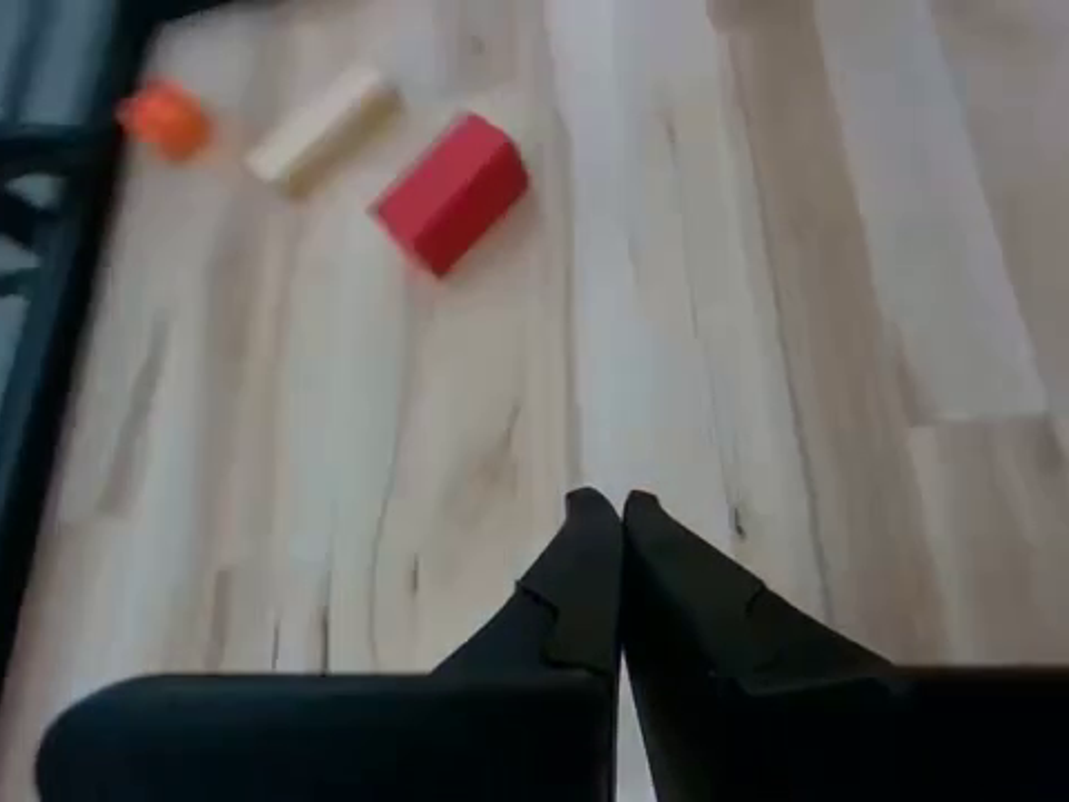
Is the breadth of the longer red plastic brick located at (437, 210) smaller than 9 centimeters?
yes
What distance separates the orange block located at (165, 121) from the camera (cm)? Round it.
37 centimeters
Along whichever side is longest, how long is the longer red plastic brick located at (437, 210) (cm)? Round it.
6 centimeters
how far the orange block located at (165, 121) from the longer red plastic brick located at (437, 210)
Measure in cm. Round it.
19 centimeters
